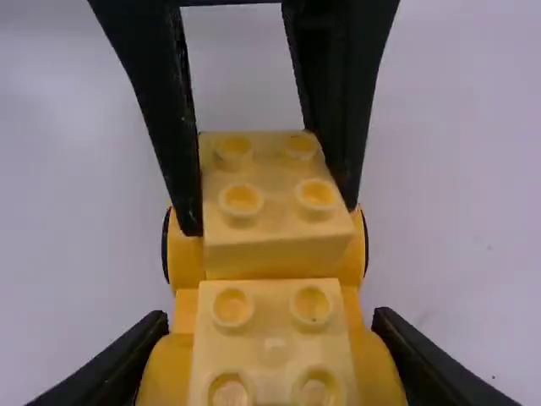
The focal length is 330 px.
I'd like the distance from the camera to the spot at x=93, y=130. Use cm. It's 16.7 cm away.
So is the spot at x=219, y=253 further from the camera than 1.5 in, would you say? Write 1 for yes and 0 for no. 1
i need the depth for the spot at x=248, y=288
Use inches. About 2.8 in.
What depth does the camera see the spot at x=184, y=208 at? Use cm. About 7.2 cm from the camera.
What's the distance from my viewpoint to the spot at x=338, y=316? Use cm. Maybe 6.9 cm.
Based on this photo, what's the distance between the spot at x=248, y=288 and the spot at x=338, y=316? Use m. Approximately 0.020 m.
